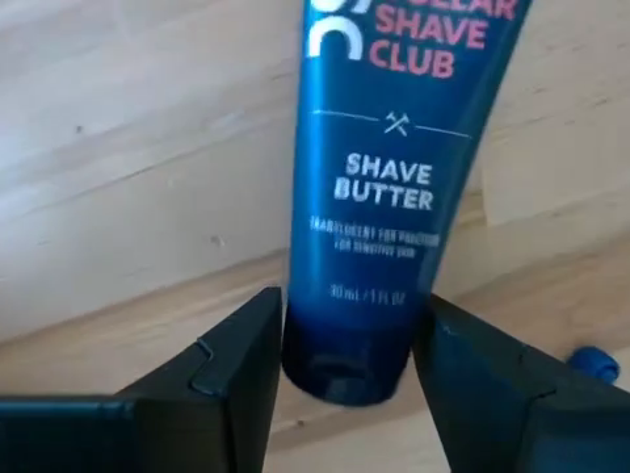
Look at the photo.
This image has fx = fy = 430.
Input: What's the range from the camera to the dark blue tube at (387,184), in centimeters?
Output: about 7.5 centimetres
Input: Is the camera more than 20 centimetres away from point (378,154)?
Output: no
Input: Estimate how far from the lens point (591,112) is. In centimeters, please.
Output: about 10.3 centimetres
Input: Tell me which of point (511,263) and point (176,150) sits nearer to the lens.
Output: point (176,150)
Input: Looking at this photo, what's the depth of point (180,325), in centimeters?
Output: about 11.1 centimetres
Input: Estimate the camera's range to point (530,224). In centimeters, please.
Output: about 11.3 centimetres
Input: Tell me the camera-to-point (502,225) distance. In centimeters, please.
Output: about 11.2 centimetres
